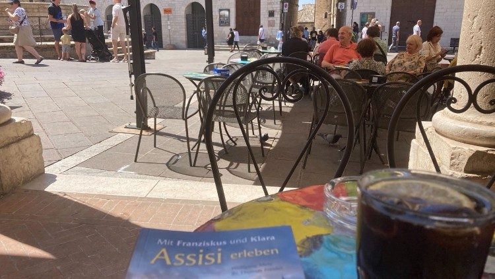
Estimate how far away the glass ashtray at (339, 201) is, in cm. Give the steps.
Edges: (352, 176), (349, 231)
Real span ≈ 14.0 cm
Span in pixels = √((352 − 349)² + (231 − 176)²) = 55 px
Focal length ≈ 380 px
Distance from the camera = focal length × real span / span in pixels = 380 × 14.0 / 55 = 96.7 cm
